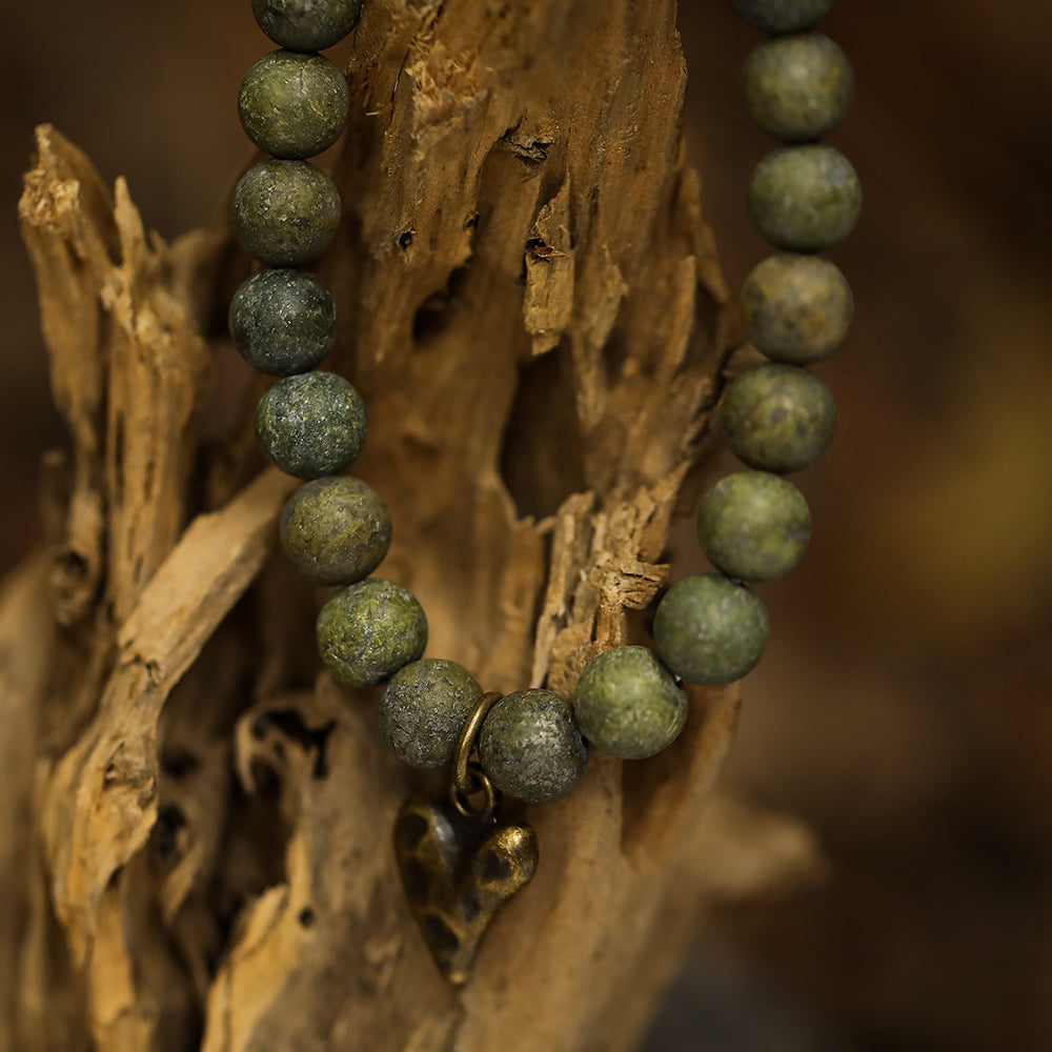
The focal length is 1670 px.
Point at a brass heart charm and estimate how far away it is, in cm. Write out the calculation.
Pixel: (458, 876)
Endpoints: (449, 803), (464, 982)
Apparent size = √((464 - 449)² + (982 - 803)²) = 180 px
Actual size ≈ 1.3 cm
Depth = focal length · actual size / apparent size = 1670 · 1.3 / 180 = 12.1 cm
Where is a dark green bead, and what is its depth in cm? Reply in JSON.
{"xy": [710, 629], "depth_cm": 11.4}
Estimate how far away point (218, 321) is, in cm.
14.1
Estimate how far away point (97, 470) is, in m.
0.140
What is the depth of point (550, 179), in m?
0.120
